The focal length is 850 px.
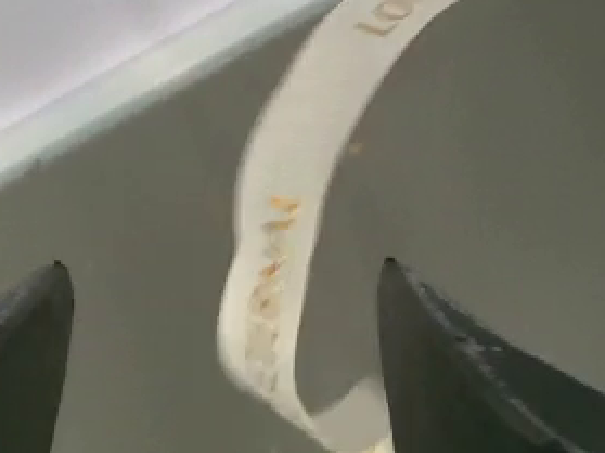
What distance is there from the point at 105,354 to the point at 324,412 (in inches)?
4.61

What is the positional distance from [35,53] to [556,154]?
0.257 metres

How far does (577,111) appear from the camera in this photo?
39.6cm

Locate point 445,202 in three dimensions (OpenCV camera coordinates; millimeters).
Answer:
(67, -12, 405)

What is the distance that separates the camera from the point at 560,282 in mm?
388

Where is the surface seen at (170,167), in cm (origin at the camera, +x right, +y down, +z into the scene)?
(-6.9, -3.1, 44.1)

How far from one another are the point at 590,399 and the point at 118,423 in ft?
1.206

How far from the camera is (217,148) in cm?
43.6

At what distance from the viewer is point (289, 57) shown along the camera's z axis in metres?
0.434

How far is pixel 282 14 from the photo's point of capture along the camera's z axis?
1.439 ft

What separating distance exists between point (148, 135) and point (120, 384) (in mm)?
130

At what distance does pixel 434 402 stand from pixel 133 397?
34.2 cm

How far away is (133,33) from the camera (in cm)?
43.7

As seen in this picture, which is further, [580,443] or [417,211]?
[417,211]

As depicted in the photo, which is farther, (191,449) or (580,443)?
(191,449)

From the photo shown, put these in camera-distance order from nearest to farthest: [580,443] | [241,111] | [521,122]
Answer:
[580,443] → [521,122] → [241,111]

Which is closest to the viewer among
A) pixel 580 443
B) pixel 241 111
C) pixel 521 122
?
pixel 580 443

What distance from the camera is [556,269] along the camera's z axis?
389 mm

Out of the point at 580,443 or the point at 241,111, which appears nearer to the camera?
the point at 580,443

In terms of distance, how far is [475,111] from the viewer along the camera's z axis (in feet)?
1.335

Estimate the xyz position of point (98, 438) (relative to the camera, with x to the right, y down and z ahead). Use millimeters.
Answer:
(-103, 107, 431)

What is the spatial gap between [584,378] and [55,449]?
25.9 cm

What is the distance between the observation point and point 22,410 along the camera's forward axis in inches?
4.38
